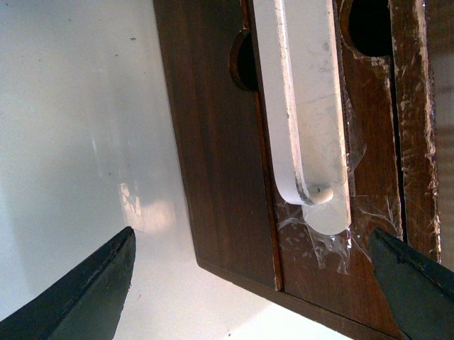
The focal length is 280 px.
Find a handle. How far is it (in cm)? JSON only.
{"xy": [301, 88], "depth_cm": 14.1}
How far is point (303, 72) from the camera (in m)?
0.139
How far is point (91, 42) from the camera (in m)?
0.233
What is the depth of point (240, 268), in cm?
23.1
